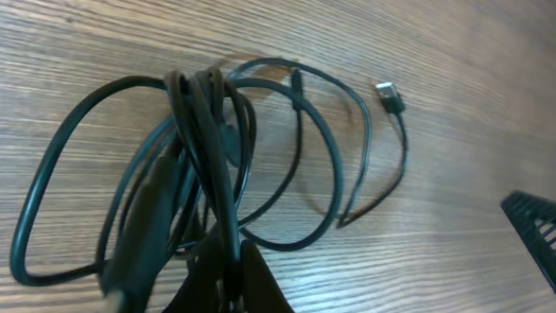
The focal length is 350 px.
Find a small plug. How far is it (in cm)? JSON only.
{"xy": [388, 96], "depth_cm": 27.8}
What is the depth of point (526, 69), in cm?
38.3
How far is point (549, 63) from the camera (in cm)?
40.5
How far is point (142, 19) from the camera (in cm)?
17.8
